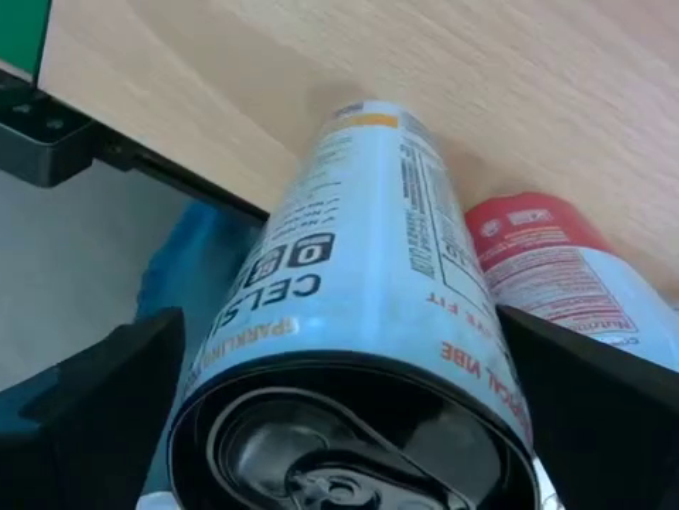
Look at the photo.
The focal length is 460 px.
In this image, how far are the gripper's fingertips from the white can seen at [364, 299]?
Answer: Straight-line range from the fingertips to the white can seen at [364, 299]: 1.3 inches.
